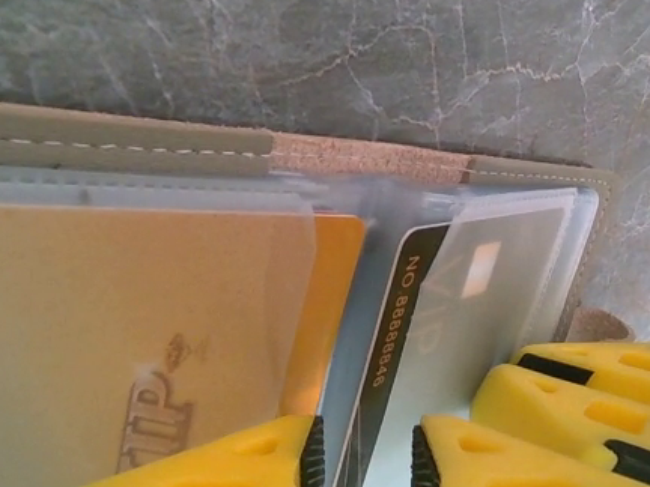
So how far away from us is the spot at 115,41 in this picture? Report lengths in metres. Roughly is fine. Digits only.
0.07
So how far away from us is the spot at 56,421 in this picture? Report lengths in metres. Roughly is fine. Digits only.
0.08
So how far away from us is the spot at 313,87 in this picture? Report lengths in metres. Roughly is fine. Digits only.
0.09
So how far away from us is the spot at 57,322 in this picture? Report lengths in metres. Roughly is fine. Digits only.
0.07
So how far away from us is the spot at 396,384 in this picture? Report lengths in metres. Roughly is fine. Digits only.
0.11
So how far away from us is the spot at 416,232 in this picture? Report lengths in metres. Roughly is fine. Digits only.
0.09
